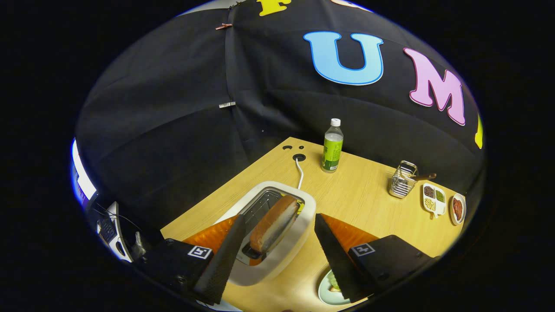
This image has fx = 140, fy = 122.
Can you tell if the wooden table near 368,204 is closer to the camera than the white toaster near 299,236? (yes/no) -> No
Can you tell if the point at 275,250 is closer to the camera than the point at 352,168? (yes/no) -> Yes
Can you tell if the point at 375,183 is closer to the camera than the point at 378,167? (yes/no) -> Yes
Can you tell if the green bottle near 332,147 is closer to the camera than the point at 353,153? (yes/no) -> Yes
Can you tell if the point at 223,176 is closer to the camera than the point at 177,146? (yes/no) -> No
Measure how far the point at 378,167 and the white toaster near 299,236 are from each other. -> 505 millimeters
